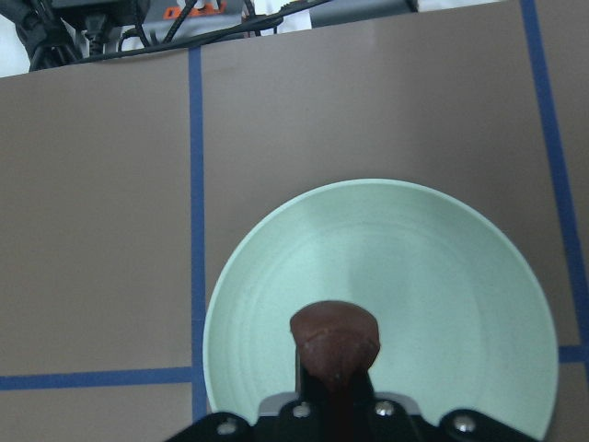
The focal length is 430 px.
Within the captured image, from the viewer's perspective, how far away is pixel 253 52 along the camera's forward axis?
0.318 meters

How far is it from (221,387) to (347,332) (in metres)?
0.149

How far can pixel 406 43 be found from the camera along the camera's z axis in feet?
0.989

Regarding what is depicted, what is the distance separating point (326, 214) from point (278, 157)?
0.058 m

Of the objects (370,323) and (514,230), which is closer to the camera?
(370,323)

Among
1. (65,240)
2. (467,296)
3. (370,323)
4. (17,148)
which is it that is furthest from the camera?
(17,148)

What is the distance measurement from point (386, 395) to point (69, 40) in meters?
0.436

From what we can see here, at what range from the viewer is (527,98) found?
0.924 feet

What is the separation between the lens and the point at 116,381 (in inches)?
11.20

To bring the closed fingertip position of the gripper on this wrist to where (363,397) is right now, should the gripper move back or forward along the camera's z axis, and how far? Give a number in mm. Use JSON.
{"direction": "back", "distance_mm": 38}

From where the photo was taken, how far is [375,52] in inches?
11.95

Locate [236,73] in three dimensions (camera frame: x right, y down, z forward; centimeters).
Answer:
(-4.6, -10.9, 31.7)

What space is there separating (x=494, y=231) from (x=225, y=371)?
0.178 metres

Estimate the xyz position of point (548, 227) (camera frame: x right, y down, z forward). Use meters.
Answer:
(0.156, 0.005, 0.264)

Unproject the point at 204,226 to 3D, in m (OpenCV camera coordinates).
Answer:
(-0.065, 0.004, 0.297)

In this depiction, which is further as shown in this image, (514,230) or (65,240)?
(65,240)

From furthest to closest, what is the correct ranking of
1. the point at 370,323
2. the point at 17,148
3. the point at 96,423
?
the point at 17,148, the point at 96,423, the point at 370,323

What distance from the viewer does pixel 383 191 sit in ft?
0.855

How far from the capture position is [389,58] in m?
0.301

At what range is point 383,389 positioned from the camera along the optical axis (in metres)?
0.256

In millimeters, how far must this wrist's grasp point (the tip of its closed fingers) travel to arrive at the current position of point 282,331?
112

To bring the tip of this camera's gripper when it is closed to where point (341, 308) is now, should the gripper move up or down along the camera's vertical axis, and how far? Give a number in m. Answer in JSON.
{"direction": "up", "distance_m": 0.029}

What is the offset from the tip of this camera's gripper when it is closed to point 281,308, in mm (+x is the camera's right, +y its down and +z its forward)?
(-23, -2, 112)

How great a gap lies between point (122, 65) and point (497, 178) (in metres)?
0.288

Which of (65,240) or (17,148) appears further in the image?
(17,148)

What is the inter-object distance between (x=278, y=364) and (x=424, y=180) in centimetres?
15.1

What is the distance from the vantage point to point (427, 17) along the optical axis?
303 mm
